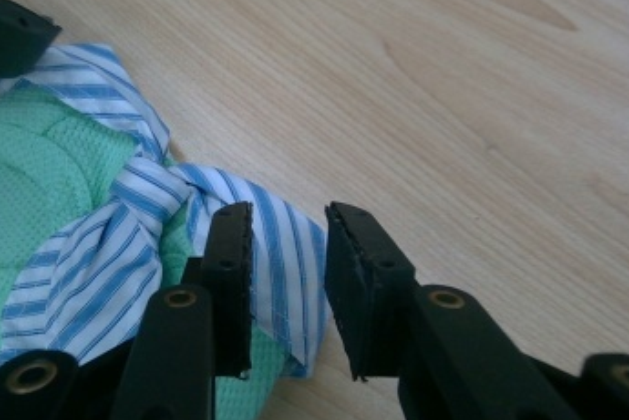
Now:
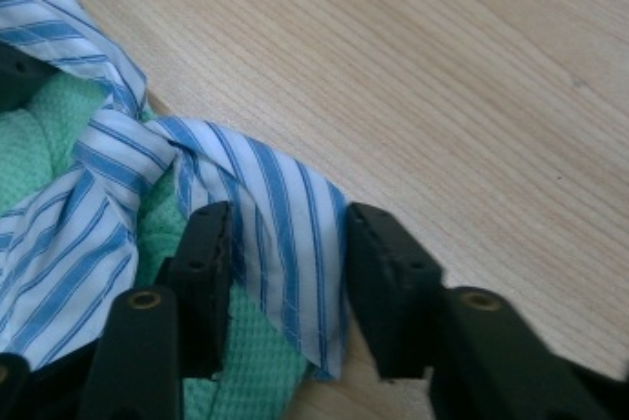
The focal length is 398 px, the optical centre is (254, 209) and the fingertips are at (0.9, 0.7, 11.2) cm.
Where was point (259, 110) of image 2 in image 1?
[245, 162]
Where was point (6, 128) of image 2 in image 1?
[51, 169]
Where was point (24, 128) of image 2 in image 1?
[67, 170]
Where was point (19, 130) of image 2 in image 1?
[62, 171]
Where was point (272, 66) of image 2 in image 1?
[256, 128]
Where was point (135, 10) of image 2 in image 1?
[149, 80]
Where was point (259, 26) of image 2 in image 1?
[247, 96]
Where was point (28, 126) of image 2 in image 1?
[70, 169]
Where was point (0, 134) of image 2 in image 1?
[47, 173]
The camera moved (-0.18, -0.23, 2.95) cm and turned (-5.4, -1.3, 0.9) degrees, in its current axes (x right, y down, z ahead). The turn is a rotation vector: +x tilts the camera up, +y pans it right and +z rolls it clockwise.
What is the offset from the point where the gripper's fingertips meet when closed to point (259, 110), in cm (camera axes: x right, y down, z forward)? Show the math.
Match in image 1: (245, 162)
Lens distortion: small
Corrected for the turn = (245, 162) rotated by (5.4, 1.3, -0.9) degrees = (253, 124)
Parallax in y = 124 − 110 = 14 px
Pixels from centre = 124 − 209 = -85 px
Depth = (focal length × move down − pixels from centre × move ahead) / parallax = (398 × (-0.23) − (-85) × 2.95) / 14 = (-91.54 − (-250.75)) / 14 = 159.21 / 14 = 11.4 cm
Right of the camera = (x − centre x) × depth / focal length = (259 − 254) × 11.4 / 398 = 0.1 cm
Down from the camera = (y − centre y) × depth / focal length = (110 − 209) × 11.4 / 398 = -2.8 cm
From the fingertips = (right, down, depth) − fingertips = (0.1, -2.8, 11.4) − (0.9, 0.7, 11.2) = (-0.8, -3.5, 0.2) cm
Would the fingertips close on that exact spot? no
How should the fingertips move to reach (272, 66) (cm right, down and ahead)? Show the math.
Match in image 1: (256, 128)
Lens distortion: small
Corrected for the turn = (256, 128) rotated by (5.4, 1.3, -0.9) degrees = (264, 88)
Parallax in y = 88 − 66 = 22 px
Pixels from centre = 88 − 209 = -121 px
Depth = (focal length × move down − pixels from centre × move ahead) / parallax = (398 × (-0.23) − (-121) × 2.95) / 22 = (-91.54 − (-356.95)) / 22 = 265.41 / 22 = 12.1 cm
Right of the camera = (x − centre x) × depth / focal length = (272 − 254) × 12.1 / 398 = 0.5 cm
Down from the camera = (y − centre y) × depth / focal length = (66 − 209) × 12.1 / 398 = -4.3 cm
From the fingertips = (right, down, depth) − fingertips = (0.5, -4.3, 12.1) − (0.9, 0.7, 11.2) = (-0.4, -5.0, 0.9) cm
Would the fingertips close on that exact spot? no
